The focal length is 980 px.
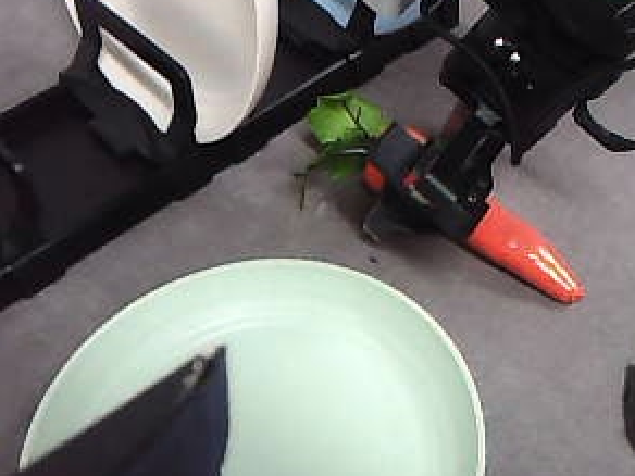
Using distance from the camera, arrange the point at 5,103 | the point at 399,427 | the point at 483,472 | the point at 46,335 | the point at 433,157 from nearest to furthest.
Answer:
the point at 483,472
the point at 399,427
the point at 433,157
the point at 46,335
the point at 5,103

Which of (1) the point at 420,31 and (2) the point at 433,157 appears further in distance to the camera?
(1) the point at 420,31

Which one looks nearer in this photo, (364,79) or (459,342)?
(459,342)

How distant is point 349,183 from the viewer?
58.5 centimetres

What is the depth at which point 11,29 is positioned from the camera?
70.3cm

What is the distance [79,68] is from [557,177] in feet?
0.979

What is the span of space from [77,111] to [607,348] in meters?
0.352

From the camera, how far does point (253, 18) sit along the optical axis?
50.6 cm

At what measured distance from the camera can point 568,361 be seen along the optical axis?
0.496 metres

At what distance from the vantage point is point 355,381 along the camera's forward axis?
484 mm

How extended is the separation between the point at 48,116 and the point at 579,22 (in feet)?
1.174

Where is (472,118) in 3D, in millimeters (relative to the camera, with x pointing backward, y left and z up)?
(-473, -75, 58)

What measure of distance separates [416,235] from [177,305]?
5.44 inches

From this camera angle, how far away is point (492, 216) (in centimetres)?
52.0

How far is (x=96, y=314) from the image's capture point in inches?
21.31

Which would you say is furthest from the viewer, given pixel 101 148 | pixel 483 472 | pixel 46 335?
pixel 101 148

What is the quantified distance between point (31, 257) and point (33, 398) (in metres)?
0.076

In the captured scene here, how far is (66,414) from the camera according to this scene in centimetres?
47.2

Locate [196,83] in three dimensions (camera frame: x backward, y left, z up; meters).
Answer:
(-0.563, 0.067, 0.087)

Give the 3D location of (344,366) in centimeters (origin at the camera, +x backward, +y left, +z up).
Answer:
(-49.0, -1.4, -6.3)

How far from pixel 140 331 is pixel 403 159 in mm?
156

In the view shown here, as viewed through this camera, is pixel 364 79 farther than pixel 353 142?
Yes

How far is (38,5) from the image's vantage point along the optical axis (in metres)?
0.718
